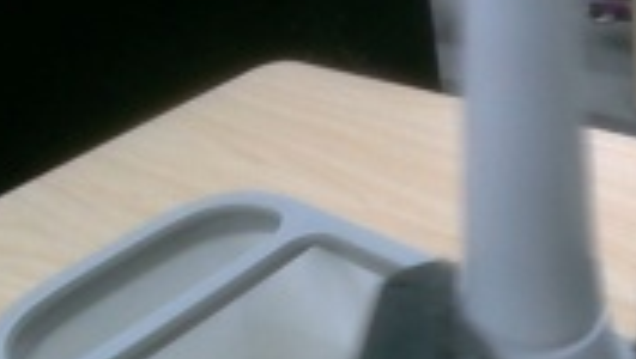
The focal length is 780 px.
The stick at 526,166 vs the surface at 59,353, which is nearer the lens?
The stick at 526,166
